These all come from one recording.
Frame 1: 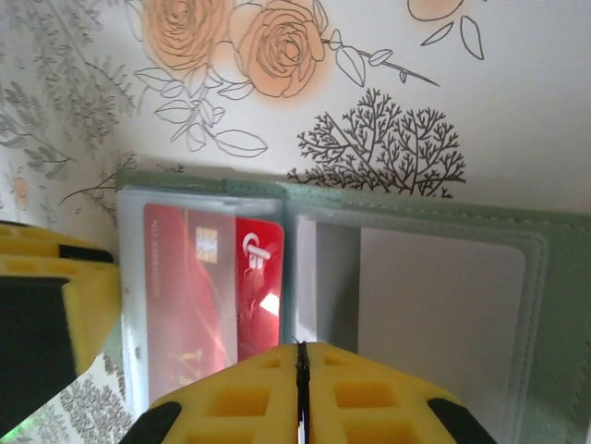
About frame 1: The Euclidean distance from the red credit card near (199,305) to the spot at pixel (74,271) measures 4.8 cm.
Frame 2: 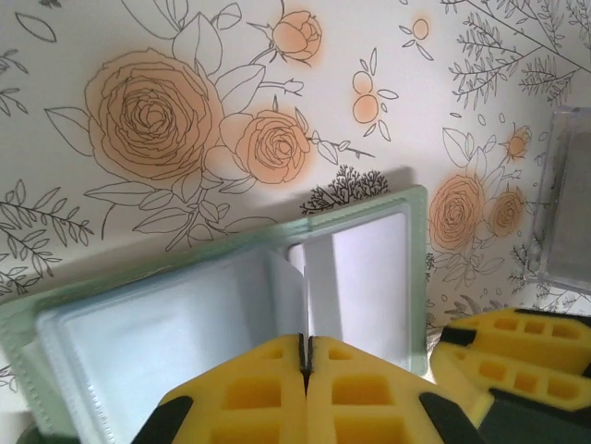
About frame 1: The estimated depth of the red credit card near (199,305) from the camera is 12.1 cm.
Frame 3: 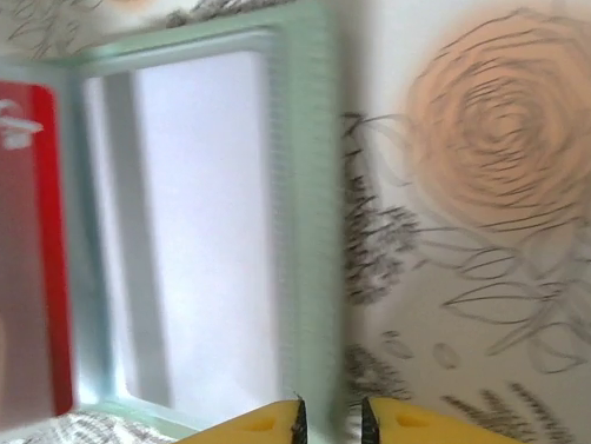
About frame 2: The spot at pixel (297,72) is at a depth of 13.0 cm.
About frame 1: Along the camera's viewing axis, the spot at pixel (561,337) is 8.2 cm out.
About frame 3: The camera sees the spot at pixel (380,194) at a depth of 9.5 cm.
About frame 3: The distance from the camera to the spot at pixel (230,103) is 10.8 cm.
